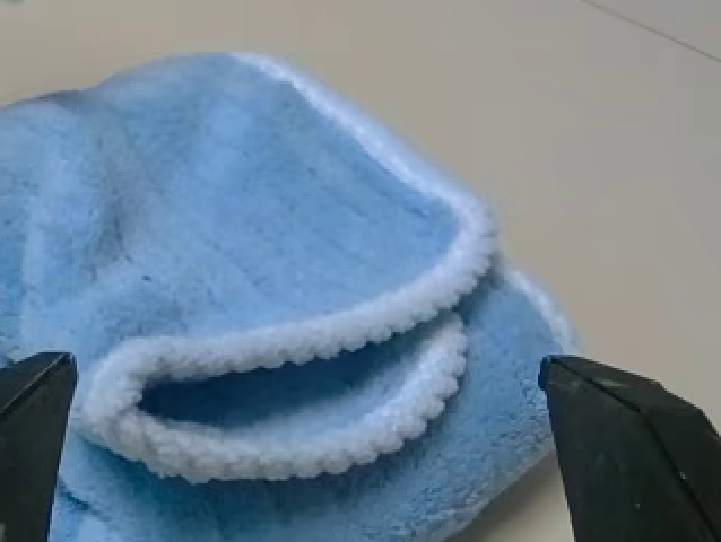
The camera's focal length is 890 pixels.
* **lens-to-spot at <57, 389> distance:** 0.112 m
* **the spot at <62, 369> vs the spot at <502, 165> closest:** the spot at <62, 369>
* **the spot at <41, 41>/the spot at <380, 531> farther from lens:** the spot at <41, 41>
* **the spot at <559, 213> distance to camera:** 0.307 m
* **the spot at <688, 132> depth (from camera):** 0.365 m
